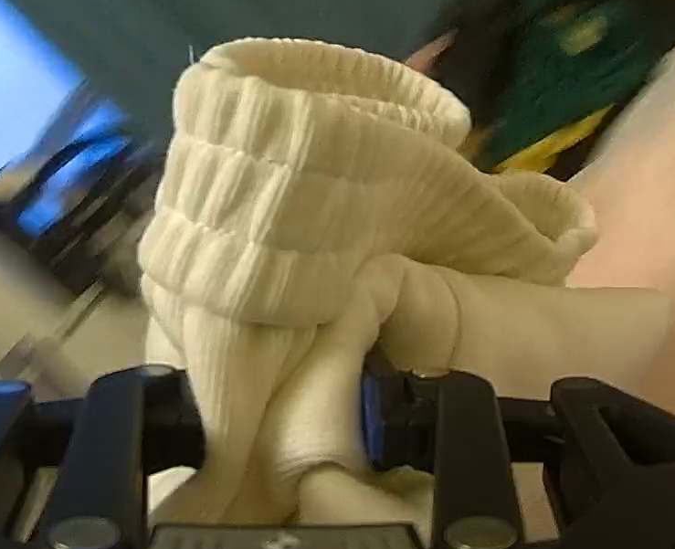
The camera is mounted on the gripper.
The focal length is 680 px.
**The spot at (73, 65) closer than 0.6 meters to the lens?**
no

**Please give distance of the spot at (103, 9) from the spot at (164, 3). Tell me briefly.**
roughly 0.15 meters

**What's the z-distance of the spot at (638, 196) from the camera? Tell me briefly.**
I'd estimate 0.43 meters.

**Measure how far the spot at (73, 65) and the spot at (616, 258) are from each other. Tell me briefly.**
~1.38 meters

**What distance separates the spot at (616, 258) from the camera? Tell me briefly.**
That's 0.42 meters.

**How far is the spot at (140, 100) located from the spot at (616, 174)? Tell me briefly.**
~1.26 meters

**How far into the scene is the spot at (140, 100), counting from the camera? Tell me briefly.**
Looks like 1.49 meters.

